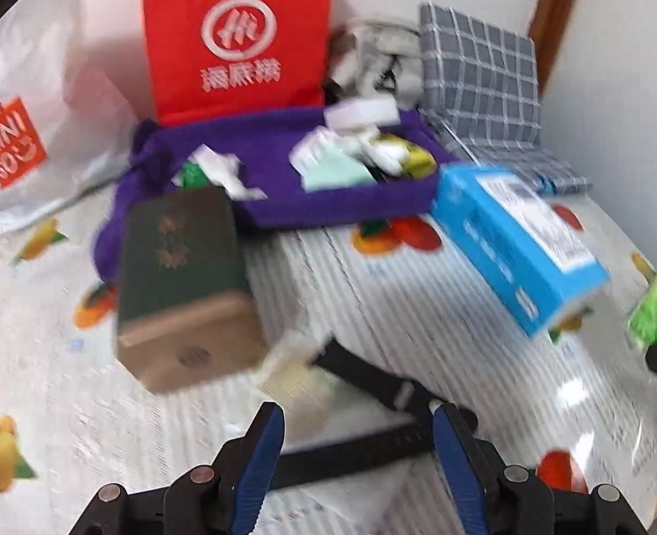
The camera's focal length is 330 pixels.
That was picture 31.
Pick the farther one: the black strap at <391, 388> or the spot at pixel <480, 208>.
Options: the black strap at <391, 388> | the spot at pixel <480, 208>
the spot at pixel <480, 208>
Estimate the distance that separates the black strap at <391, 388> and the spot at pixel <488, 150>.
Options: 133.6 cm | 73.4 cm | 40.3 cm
40.3 cm
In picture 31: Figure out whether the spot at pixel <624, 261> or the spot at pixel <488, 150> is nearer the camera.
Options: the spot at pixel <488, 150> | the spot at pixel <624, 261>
the spot at pixel <624, 261>
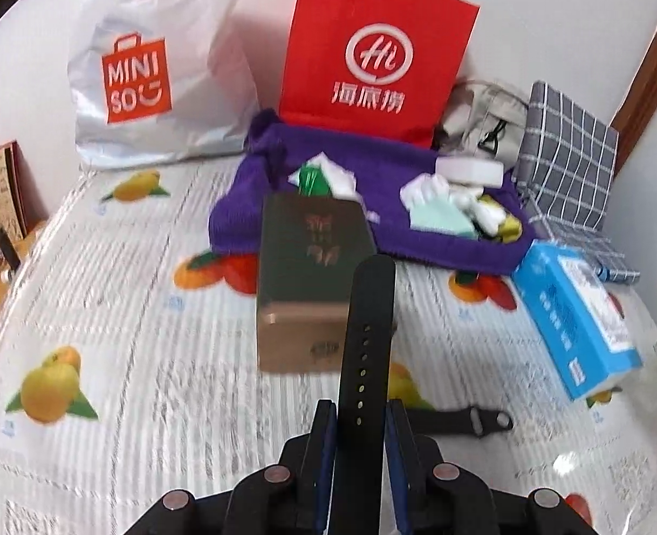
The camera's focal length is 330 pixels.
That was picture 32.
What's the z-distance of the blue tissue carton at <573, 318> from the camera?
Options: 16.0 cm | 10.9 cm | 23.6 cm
23.6 cm
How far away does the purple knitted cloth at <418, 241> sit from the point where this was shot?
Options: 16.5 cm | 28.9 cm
28.9 cm
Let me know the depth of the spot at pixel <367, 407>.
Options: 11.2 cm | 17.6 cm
11.2 cm
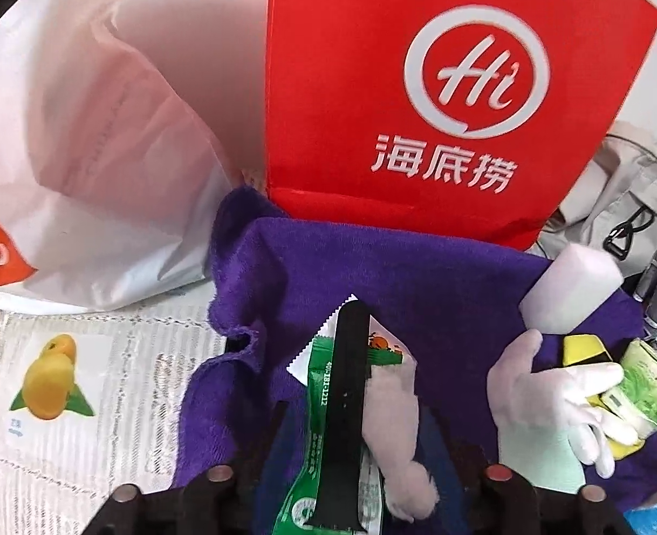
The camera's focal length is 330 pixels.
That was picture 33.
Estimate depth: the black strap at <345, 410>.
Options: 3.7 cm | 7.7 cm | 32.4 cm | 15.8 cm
15.8 cm
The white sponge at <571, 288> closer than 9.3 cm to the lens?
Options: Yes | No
No
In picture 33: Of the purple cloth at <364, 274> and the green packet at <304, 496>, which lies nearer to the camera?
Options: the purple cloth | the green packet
the green packet
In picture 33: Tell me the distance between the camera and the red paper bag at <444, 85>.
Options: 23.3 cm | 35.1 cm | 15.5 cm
15.5 cm
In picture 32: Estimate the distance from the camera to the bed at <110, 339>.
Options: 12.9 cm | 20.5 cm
20.5 cm
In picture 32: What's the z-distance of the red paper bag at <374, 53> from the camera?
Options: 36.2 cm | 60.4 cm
36.2 cm
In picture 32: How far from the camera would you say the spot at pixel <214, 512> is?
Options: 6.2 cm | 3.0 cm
6.2 cm
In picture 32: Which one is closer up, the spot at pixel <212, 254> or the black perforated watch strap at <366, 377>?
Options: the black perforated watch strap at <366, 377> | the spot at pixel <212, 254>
the black perforated watch strap at <366, 377>
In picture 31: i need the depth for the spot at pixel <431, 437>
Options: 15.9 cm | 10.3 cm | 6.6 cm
15.9 cm
